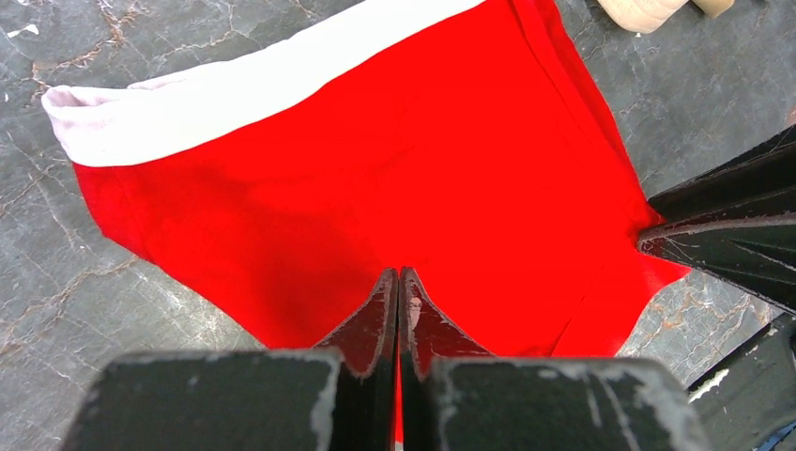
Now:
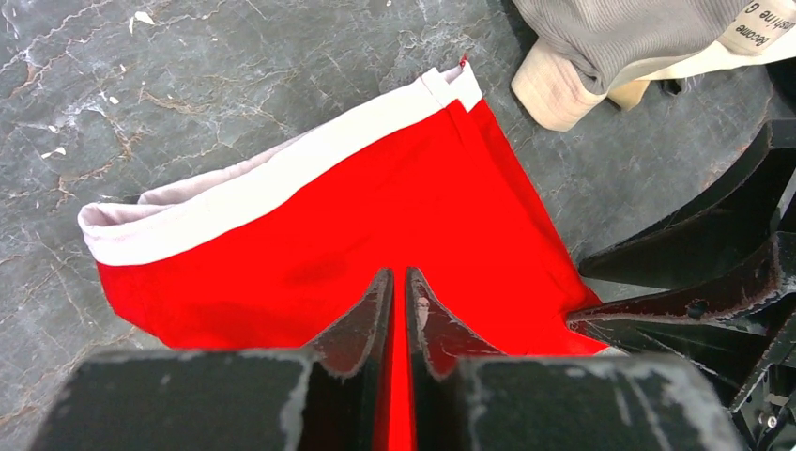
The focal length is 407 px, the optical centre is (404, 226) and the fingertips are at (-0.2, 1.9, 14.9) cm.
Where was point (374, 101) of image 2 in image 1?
out of view
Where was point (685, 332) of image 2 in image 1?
out of view
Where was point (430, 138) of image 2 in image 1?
[485, 30]
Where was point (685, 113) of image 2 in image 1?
[777, 25]
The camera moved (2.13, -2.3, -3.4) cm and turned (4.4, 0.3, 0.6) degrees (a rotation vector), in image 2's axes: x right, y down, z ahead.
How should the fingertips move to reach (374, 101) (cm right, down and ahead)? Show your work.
Match in image 1: out of view, so can't triangulate
Depth ≈ 21.0 cm
Right of the camera = (x - centre x) * depth / focal length = (374 - 404) * 21.0 / 407 = -1.5 cm
Down from the camera = (y - centre y) * depth / focal length = (101 - 226) * 21.0 / 407 = -6.4 cm
From the fingertips = (right, down, depth) - fingertips = (-1.5, -6.4, 21.0) - (-0.2, 1.9, 14.9) = (-1.3, -8.3, 6.1) cm
Between the fingers? no
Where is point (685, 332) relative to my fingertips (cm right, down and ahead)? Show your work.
Match in image 1: out of view, so can't triangulate
Depth ≈ 18.0 cm
Right of the camera ≈ 12.6 cm
Down from the camera ≈ 4.7 cm
From the fingertips = (right, down, depth) - fingertips = (12.6, 4.7, 18.0) - (-0.2, 1.9, 14.9) = (12.8, 2.8, 3.1) cm
Between the fingers? no
